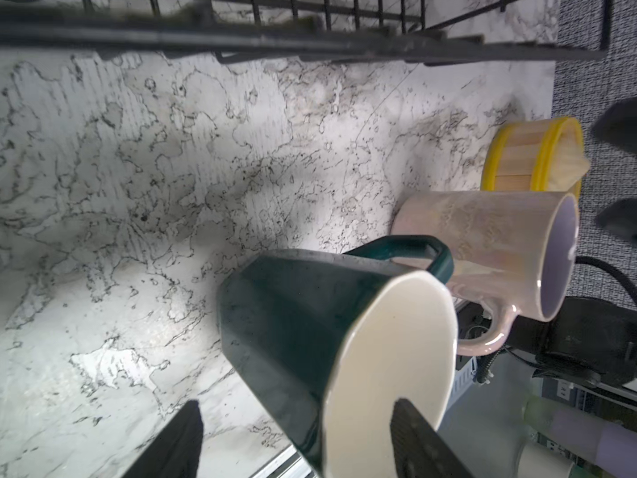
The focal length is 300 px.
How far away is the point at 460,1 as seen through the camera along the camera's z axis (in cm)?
30.9

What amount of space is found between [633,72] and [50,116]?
29.14 inches

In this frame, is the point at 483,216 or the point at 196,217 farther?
the point at 483,216

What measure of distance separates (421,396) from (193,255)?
13.2 centimetres

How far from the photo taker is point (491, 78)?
0.38 meters

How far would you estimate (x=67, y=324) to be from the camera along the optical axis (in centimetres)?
12.7

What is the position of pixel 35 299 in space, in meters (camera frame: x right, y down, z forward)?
(-0.124, 0.025, 0.119)

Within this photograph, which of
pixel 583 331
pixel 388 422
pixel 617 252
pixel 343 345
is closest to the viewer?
pixel 343 345

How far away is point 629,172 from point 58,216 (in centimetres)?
75.8

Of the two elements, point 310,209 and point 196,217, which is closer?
point 196,217

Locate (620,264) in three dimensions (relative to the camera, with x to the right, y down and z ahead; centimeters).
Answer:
(52.7, 4.2, 57.8)

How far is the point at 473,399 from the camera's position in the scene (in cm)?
47.3

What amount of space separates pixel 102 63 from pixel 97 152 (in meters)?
0.04

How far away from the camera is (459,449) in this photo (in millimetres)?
468

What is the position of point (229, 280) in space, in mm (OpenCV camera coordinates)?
(-54, 24, 176)

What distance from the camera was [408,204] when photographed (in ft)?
0.92

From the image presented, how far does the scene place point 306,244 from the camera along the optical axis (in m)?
0.22

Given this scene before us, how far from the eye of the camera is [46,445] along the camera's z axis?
0.13m

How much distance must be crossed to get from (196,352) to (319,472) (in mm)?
106

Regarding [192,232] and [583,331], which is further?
[583,331]

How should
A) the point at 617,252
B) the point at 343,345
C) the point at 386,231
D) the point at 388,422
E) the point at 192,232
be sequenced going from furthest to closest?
1. the point at 617,252
2. the point at 386,231
3. the point at 192,232
4. the point at 388,422
5. the point at 343,345

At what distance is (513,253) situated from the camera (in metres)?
0.21

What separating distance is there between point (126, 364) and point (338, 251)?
0.16 metres
